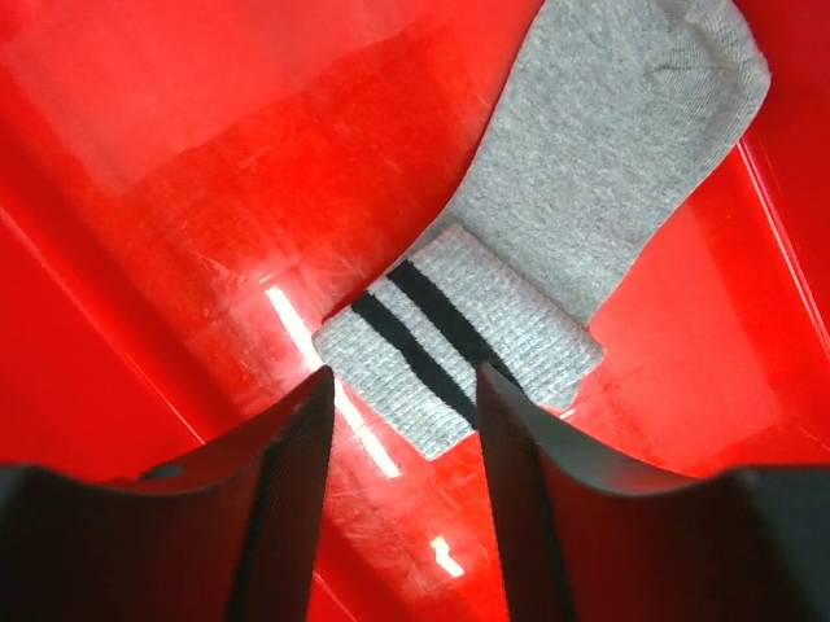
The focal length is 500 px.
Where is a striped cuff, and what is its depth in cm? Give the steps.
Location: (450, 310)
Edge pixels: (389, 422), (528, 283)
Apparent size = √((528 − 389)² + (422 − 283)²) = 197 px
Physical size ≈ 7.6 cm
Distance from the camera = focal length × physical size / apparent size = 500 × 7.6 / 197 = 19.3 cm
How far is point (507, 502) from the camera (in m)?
0.101
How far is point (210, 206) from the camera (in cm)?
19.5
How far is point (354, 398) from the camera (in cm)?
21.9
